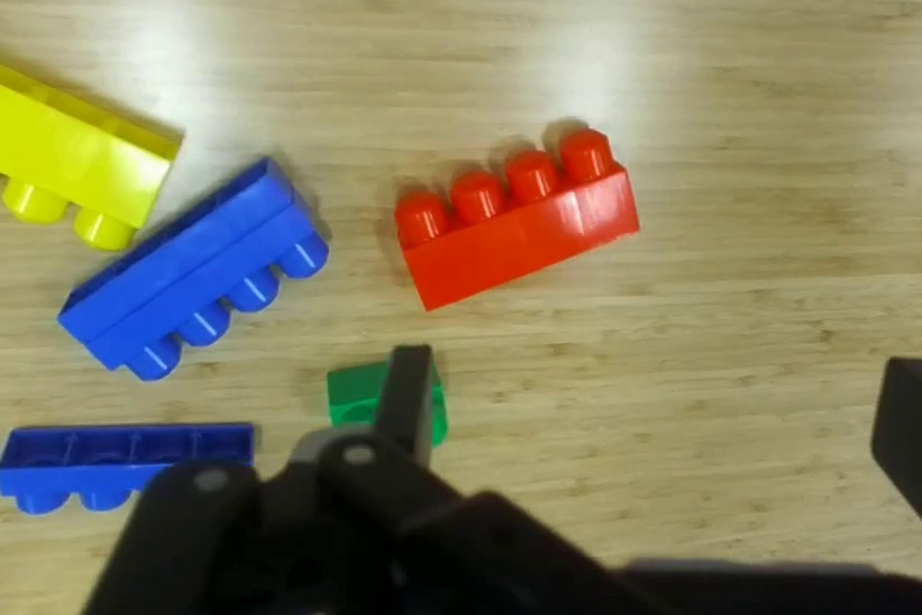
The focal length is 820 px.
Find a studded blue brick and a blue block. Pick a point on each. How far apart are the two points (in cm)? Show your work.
Studded blue brick: pixel (149, 307), depth ≈ 40.7 cm
Blue block: pixel (90, 461), depth ≈ 43.8 cm
Difference in the image plane ≈ 9.4 cm
Depth difference = 43.8 - 40.7 = 3.1 cm
Distance = √(difference in the image plane² + depth difference²) = √(9.4² + 3.1²) = 9.9 cm
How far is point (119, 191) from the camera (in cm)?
37.9
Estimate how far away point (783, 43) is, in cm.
47.2
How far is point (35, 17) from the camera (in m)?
0.374
